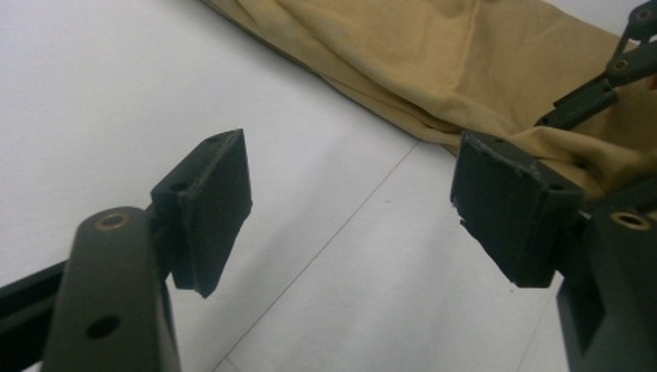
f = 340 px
**Does the camera see pixel (x=53, y=132) from a shorter distance than pixel (x=129, y=225)? Reply YES or NO.**
NO.

**Does the camera see pixel (x=93, y=261) from a shorter distance than pixel (x=580, y=56)? Reply YES or NO.**
YES.

**Does the camera see pixel (x=594, y=256) from a shorter distance than pixel (x=231, y=59)? Reply YES or NO.**
YES.

**I need to know if pixel (x=456, y=287) is closer than 34 cm to the camera. Reply YES or NO.**
YES.

**How much is the distance from pixel (x=580, y=56) to pixel (x=456, y=287) (cm)? Number only.**
17.9

**Can you estimate how far pixel (x=594, y=256) is from pixel (x=93, y=261) (cm)? Number only.**
9.4

